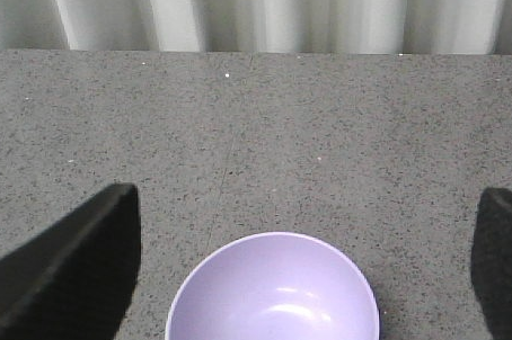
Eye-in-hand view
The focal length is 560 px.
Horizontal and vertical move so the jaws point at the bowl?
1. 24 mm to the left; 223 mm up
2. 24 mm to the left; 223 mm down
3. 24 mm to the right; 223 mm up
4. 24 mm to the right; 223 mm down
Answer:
2
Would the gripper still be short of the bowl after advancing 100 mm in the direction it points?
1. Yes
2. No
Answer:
1
